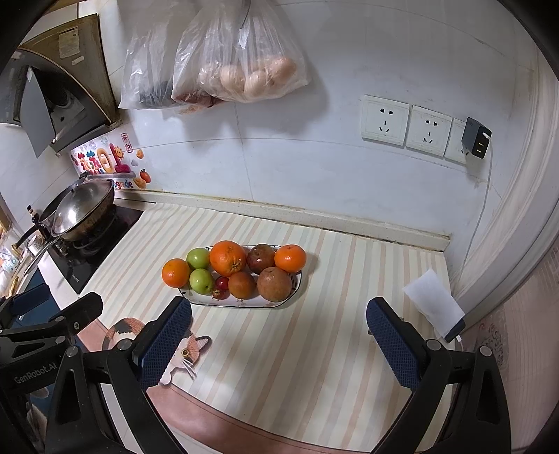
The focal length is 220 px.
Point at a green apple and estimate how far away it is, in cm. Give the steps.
Location: (201, 278)
Edges: (201, 268), (201, 294)
Size in the image = 294 - 268 = 26 px
True size ≈ 5.3 cm
Distance from the camera = focal length × true size / size in the image = 220 × 5.3 / 26 = 44.8 cm
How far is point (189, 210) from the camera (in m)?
0.678
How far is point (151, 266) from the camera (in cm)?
52.3
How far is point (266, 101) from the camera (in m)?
0.378
